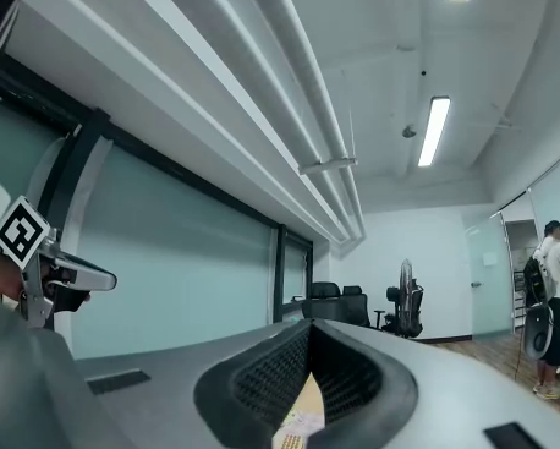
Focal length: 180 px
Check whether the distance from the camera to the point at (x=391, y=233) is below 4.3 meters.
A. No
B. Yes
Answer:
B
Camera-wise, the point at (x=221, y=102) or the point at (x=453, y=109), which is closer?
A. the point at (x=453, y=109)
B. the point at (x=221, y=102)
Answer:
B
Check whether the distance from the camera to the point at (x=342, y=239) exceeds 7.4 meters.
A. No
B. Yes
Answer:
A
